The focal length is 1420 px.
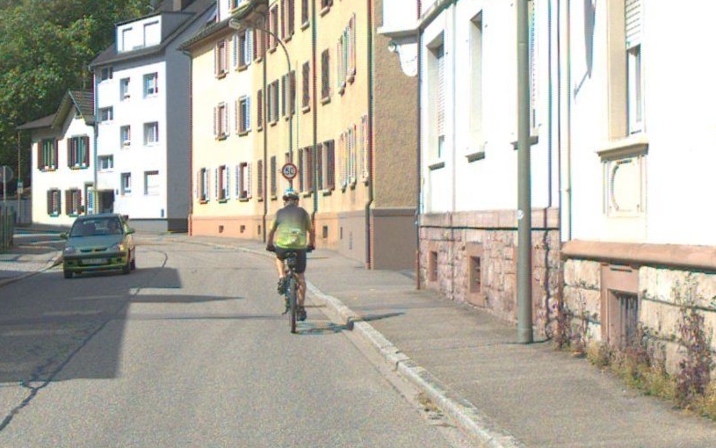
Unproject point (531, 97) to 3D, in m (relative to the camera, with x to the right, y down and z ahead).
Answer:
(2.01, -1.42, 16.81)

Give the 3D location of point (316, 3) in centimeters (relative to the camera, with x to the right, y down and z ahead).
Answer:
(-140, -716, 4826)

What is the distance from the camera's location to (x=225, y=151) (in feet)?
220

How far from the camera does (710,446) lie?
851cm

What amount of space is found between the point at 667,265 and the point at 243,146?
53686 millimetres

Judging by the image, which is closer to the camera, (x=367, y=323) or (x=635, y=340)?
(x=635, y=340)

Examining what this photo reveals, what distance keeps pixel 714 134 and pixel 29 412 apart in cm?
540

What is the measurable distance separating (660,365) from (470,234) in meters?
9.12

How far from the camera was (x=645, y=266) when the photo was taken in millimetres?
11625

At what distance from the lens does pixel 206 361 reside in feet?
47.0

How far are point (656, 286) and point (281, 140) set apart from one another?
44877 millimetres

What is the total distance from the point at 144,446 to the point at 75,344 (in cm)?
708

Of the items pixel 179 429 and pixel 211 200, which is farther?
pixel 211 200

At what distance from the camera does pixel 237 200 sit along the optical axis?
65134 millimetres

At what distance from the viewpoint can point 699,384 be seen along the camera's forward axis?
10207mm

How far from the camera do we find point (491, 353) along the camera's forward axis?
14.0m

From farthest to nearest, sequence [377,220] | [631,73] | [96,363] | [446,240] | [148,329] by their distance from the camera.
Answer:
[377,220]
[446,240]
[148,329]
[96,363]
[631,73]

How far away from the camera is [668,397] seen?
10.6m

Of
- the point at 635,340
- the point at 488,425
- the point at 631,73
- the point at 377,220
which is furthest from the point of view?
the point at 377,220

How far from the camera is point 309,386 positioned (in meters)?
12.7

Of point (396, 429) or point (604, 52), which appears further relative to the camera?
point (604, 52)

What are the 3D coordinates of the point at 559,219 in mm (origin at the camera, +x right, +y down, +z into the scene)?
(2033, -52, 14626)

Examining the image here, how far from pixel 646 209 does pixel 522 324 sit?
3.27 m
